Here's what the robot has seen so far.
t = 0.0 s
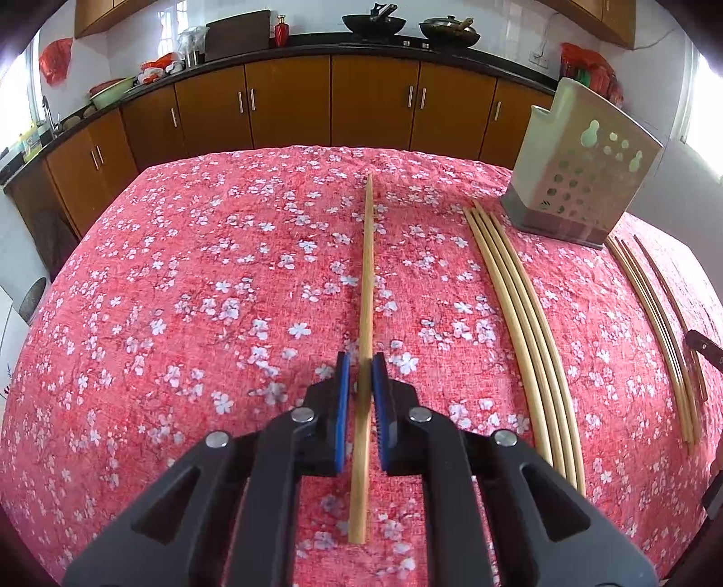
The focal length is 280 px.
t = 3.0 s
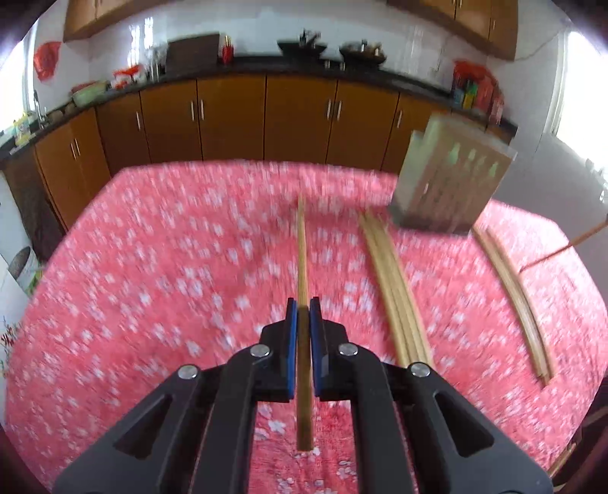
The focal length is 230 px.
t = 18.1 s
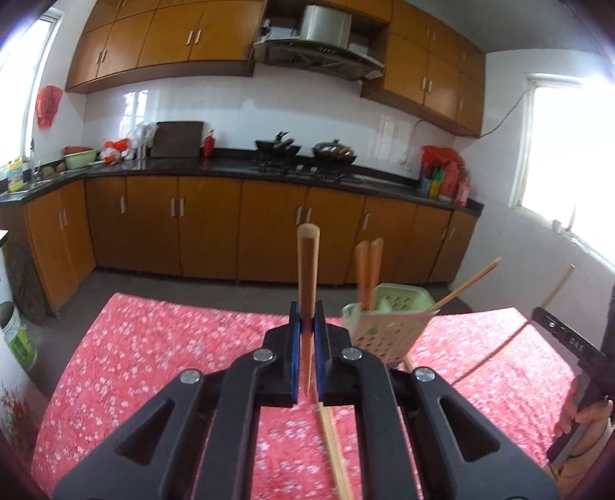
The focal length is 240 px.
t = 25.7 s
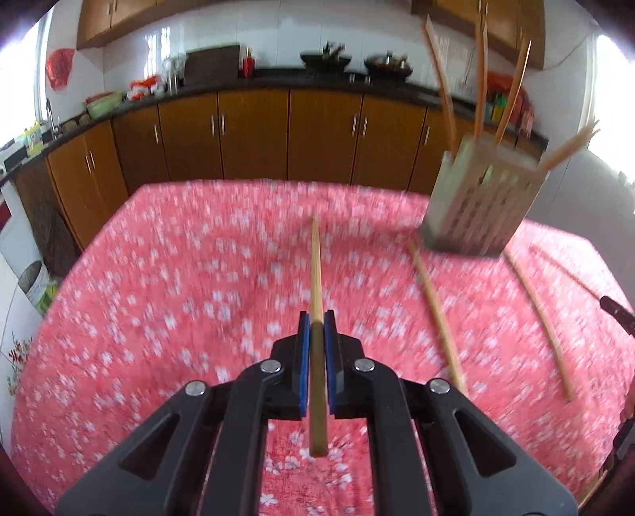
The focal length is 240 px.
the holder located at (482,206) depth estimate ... 8.7 inches
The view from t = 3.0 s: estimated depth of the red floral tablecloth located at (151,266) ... 7.5 inches
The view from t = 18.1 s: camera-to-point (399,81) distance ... 50.1 inches
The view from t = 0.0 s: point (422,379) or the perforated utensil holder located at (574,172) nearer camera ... Point (422,379)
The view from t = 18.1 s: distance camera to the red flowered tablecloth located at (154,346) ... 12.1 inches
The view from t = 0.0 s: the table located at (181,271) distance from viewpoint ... 6.3 inches
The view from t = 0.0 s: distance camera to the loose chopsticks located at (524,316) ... 5.8 inches
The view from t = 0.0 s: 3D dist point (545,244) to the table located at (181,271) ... 11.5 inches
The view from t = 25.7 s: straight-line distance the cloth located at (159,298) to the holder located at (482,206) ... 13.5 inches
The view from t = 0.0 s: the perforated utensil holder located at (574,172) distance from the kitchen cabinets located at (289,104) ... 47.8 inches
